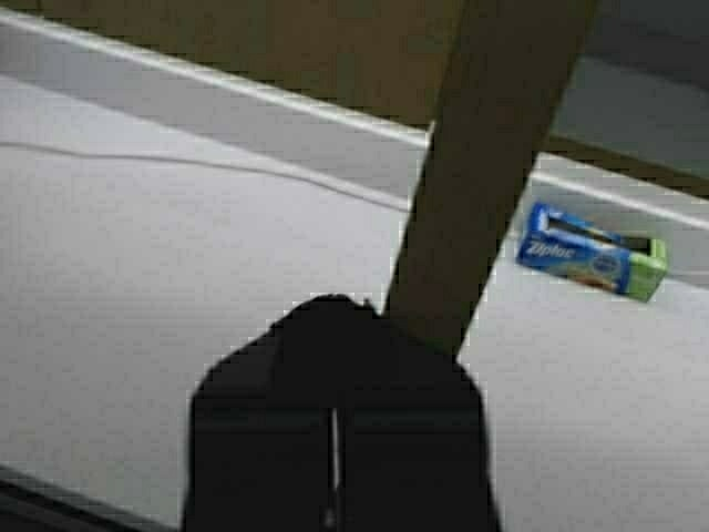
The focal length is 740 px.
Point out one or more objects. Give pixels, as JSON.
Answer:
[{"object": "blue Ziploc box", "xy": [593, 254]}, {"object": "white table", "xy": [167, 289]}]

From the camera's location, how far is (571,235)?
940 millimetres
